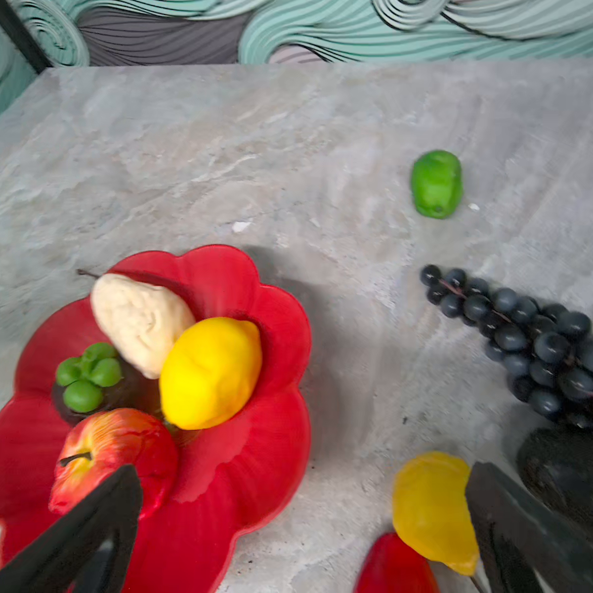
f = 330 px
The depth at the yellow lemon at (215, 359) is 23.8 centimetres.
The red apple at (116, 437) and the yellow lemon at (215, 359) sit about 7.5 centimetres from each other.
Measured across, the yellow lemon at (215, 359) comes to 7.2 centimetres.
Seen from the camera, the red apple at (116, 437) lies at a depth of 21.2 centimetres.
